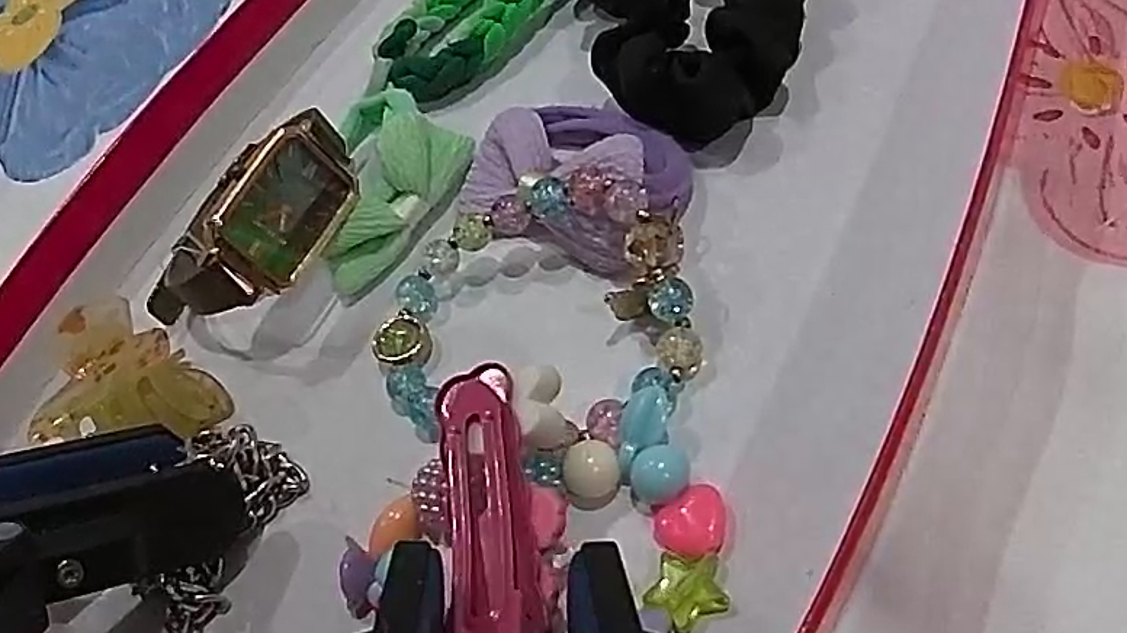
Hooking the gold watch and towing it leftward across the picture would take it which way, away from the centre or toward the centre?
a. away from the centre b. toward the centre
a. away from the centre
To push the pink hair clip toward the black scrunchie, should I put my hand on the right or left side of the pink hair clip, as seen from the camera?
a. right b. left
b. left
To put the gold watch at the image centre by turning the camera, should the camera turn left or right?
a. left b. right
a. left
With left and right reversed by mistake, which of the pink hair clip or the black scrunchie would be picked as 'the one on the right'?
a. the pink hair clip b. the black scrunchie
a. the pink hair clip
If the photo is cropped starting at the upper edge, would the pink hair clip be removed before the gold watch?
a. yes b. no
b. no
